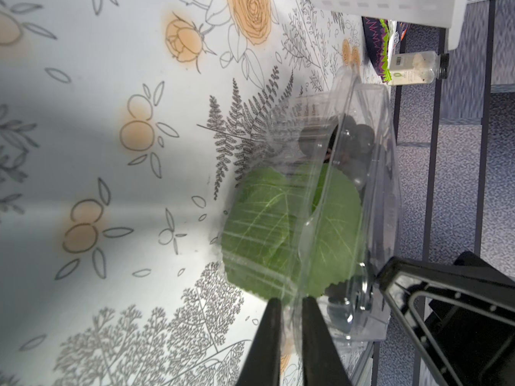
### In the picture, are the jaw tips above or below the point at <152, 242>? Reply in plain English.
In the picture, the jaw tips are below the point at <152, 242>.

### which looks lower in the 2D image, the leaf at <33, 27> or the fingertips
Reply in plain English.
In the 2D image, the fingertips appear lower than the leaf at <33, 27>.

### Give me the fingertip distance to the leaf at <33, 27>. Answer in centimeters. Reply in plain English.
About 11.3 centimetres from the leaf at <33, 27>.

